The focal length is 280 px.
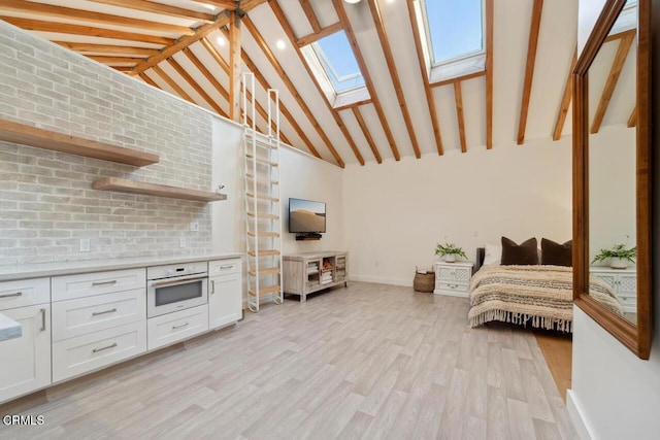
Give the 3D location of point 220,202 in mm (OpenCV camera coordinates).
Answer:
(-1429, -228, 3680)

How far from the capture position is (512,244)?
438cm

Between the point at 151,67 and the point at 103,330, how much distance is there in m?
5.05

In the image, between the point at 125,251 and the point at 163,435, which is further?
the point at 125,251

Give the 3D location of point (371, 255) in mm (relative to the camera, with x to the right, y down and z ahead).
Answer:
(926, 777, 6270)

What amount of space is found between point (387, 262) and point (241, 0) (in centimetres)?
506

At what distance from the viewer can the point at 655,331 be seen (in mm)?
924

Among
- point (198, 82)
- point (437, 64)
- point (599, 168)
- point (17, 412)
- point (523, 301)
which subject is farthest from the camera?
point (198, 82)

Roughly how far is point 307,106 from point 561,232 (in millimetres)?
4785

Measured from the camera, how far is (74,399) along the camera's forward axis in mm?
1889

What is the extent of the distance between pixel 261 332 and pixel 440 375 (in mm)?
1846

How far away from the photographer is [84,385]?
2.04 meters

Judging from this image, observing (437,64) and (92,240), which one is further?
(437,64)

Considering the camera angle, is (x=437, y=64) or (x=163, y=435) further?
(x=437, y=64)

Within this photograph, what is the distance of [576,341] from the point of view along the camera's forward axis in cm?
174

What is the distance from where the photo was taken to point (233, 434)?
158 cm

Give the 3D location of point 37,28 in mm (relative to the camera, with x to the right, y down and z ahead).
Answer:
(-3483, -2285, 3369)

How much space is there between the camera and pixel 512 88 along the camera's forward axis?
407 centimetres

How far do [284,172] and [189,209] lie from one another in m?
1.98

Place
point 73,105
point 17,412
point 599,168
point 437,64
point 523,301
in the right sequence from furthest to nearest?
point 437,64
point 523,301
point 73,105
point 17,412
point 599,168

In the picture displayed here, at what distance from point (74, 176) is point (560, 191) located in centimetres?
638

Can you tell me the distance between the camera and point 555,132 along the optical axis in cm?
462

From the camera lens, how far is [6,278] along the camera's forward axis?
1666 millimetres
